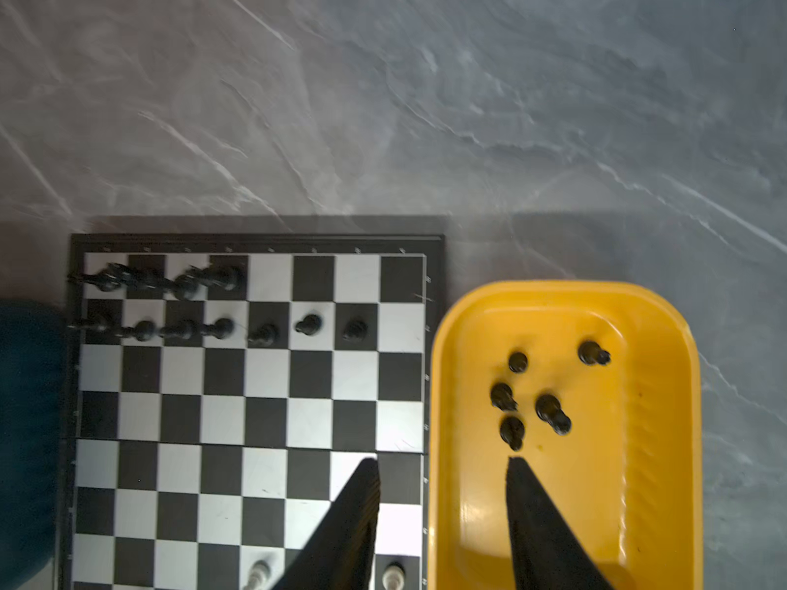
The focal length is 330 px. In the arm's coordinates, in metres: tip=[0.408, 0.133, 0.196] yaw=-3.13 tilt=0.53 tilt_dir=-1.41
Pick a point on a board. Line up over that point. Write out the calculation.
Board: at (218, 437)
Where the gripper would land: (456, 364)
Gap right in the image ≈ -0.189 m
Gap up in the image ≈ -0.054 m
Image right, in the arm's axes = (cos(yaw), sin(yaw)) = (cos(-3.13), sin(-3.13)) = (-1.000, -0.012)
Image up, in the arm's axes = (-sin(yaw), cos(yaw)) = (0.012, -1.000)
Move = gap right × image right + gap up × image up = -0.189 × (-1.000, -0.012) + (-0.054) × (0.012, -1.000) = (0.188, 0.056) m
Goal = tip + move = (0.408, 0.133) + (0.188, 0.056) = (0.596, 0.189) m
Distance to move = √(0.188² + 0.056²) = 0.196 m
Lined up before the move (within 0.02 m)? 0.196 ≥ 0.02, so no
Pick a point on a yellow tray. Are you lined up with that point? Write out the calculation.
Yellow tray: at (618, 474)
Where the gripper would land: (456, 364)
Gap right in the image ≈ 0.127 m
Gap up in the image ≈ -0.079 m
Image right, in the arm's axes = (cos(yaw), sin(yaw)) = (cos(-3.13), sin(-3.13)) = (-1.000, -0.012)
Image up, in the arm's axes = (-sin(yaw), cos(yaw)) = (0.012, -1.000)
Move = gap right × image right + gap up × image up = 0.127 × (-1.000, -0.012) + (-0.079) × (0.012, -1.000) = (-0.128, 0.077) m
Goal = tip + move = (0.408, 0.133) + (-0.128, 0.077) = (0.280, 0.210) m
Distance to move = √((-0.128)² + 0.077²) = 0.149 m
Lined up (within 0.02 m)? 0.149 ≥ 0.02, so no
